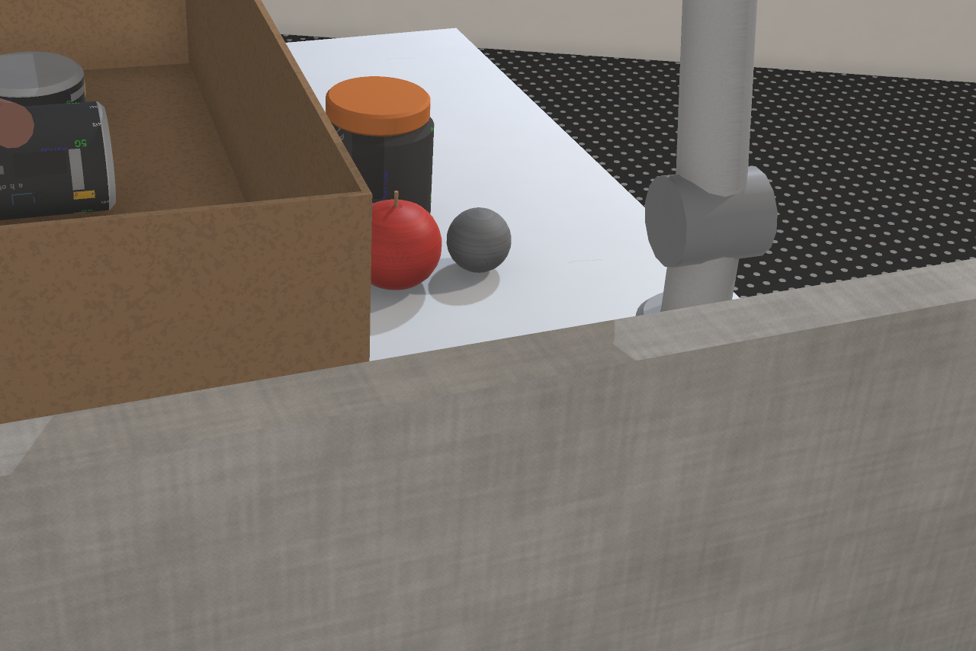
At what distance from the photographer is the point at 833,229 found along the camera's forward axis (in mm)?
3027

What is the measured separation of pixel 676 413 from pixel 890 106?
3437 mm

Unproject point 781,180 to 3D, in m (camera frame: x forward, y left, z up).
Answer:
(3.221, -0.659, 0.326)

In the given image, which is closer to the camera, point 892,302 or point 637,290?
point 892,302

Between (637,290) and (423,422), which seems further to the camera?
(637,290)

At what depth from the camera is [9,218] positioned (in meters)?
0.955

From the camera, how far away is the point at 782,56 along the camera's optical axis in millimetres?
3793

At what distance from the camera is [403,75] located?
4.057ft

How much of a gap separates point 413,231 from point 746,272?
2032 mm

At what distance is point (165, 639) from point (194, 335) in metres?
0.328

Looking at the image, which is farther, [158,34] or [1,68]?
[158,34]

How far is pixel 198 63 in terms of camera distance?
1.165 metres

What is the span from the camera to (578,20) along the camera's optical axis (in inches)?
148.24

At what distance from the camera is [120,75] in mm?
1193

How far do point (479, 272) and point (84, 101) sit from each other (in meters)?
0.380

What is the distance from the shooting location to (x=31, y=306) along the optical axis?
0.637 metres

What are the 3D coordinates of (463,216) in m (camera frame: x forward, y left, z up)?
(0.932, 0.016, 0.071)

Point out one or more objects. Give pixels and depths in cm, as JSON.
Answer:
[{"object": "ball", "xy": [479, 239], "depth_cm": 92.3}]
